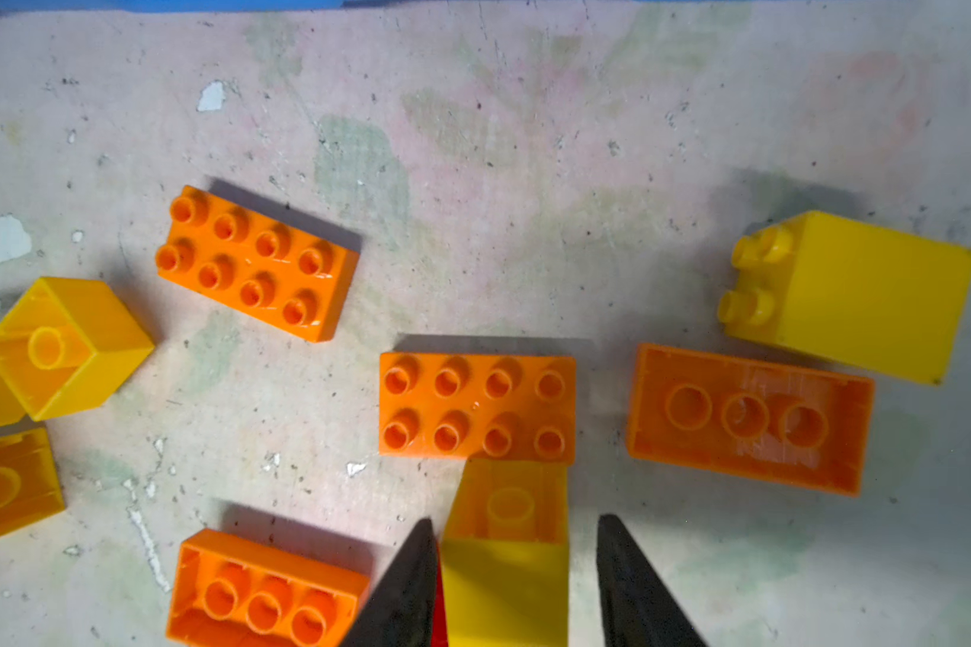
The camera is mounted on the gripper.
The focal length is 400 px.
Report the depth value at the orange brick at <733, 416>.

About 119 mm.

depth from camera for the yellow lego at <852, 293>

About 98 mm.

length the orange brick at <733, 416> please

About 67 mm.

